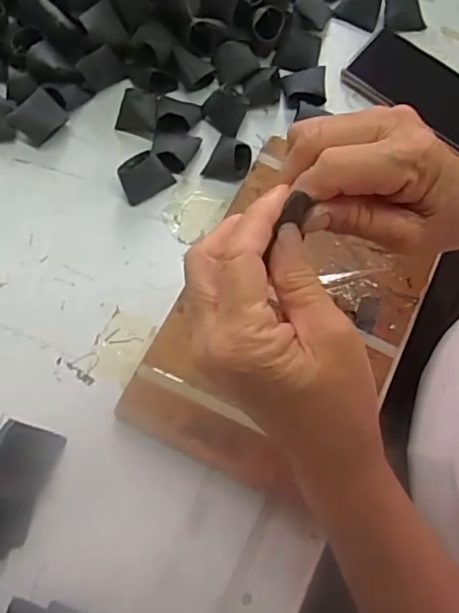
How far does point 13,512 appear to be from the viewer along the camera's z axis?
17.03 inches

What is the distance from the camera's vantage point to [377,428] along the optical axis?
9.01 inches

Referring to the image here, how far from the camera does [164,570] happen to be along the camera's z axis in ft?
1.408

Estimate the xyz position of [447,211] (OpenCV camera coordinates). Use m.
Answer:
(0.101, -0.044, 0.251)

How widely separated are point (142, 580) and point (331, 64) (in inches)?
18.71

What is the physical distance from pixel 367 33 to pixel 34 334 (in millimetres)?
425

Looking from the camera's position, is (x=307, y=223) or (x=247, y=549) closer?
(x=307, y=223)

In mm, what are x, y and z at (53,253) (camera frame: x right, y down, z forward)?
(-150, -46, 497)

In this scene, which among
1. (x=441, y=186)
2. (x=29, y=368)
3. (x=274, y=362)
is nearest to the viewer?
(x=274, y=362)

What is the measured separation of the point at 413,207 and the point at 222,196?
280 mm

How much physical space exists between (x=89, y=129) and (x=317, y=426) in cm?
40.9

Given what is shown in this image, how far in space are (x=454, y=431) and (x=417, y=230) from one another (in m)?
0.213

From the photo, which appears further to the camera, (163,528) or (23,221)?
(23,221)

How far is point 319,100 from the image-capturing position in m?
0.513

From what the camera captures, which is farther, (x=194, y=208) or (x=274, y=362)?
(x=194, y=208)

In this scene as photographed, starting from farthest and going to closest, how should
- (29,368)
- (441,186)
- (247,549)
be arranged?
(29,368) > (247,549) > (441,186)

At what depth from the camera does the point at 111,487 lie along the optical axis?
444 mm

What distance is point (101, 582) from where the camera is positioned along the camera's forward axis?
0.428 m

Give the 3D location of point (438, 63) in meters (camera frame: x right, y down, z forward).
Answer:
(0.204, -0.238, 0.523)

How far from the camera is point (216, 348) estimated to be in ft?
0.695

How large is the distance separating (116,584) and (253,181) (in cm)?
33.0

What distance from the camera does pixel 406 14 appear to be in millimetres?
529

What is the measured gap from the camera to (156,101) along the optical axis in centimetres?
52.1
